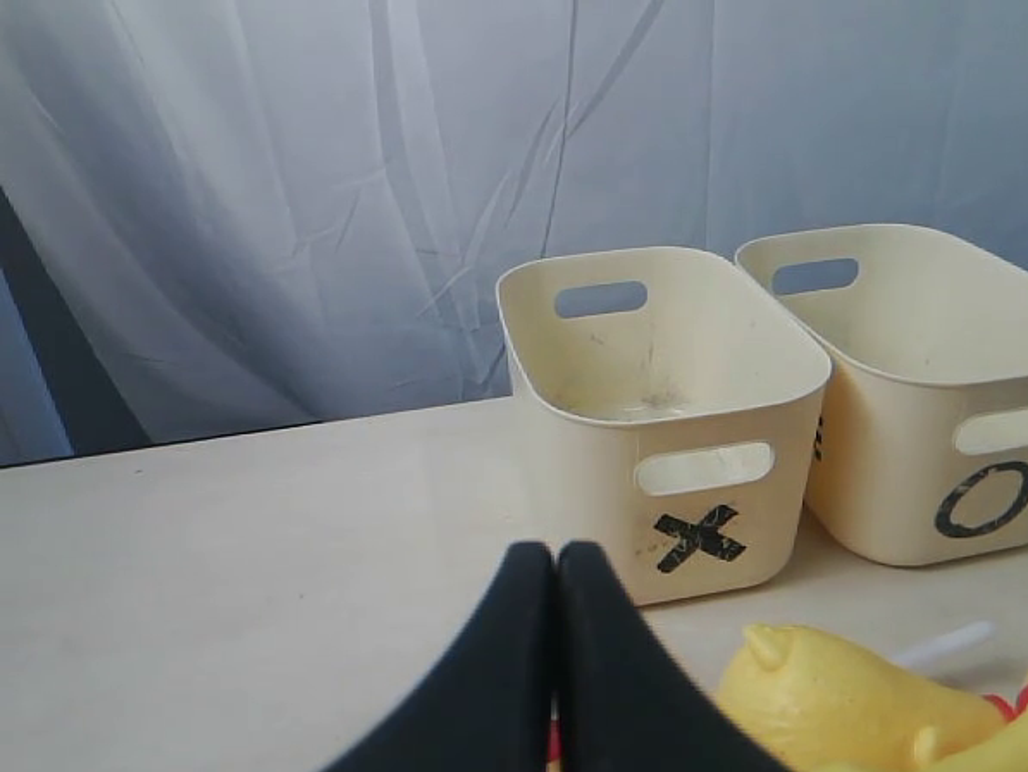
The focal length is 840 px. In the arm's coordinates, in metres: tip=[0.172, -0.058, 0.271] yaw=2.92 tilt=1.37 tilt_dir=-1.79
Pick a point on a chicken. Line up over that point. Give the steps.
Chicken: pixel (844, 698)
Going straight down, the gripper lands: below the picture
Offset right in the picture ~ 0.111 m
Offset up in the picture ~ 0.129 m
Picture right, in the arm's axes = (cos(yaw), sin(yaw)) = (cos(2.92), sin(2.92)) = (-0.976, 0.220)
Picture up, in the arm's axes = (-sin(yaw), cos(yaw)) = (-0.220, -0.976)
Move = offset right * picture right + offset up * picture up = 0.111 * (-0.976, 0.220) + 0.129 * (-0.220, -0.976) = (-0.137, -0.101) m
Goal = tip + move = (0.172, -0.058) + (-0.137, -0.101) = (0.035, -0.159) m
Distance to move = sqrt((-0.137)**2 + (-0.101)**2) = 0.170 m
Lined up before moving (within 0.02 m)? 0.170 >= 0.02, so no
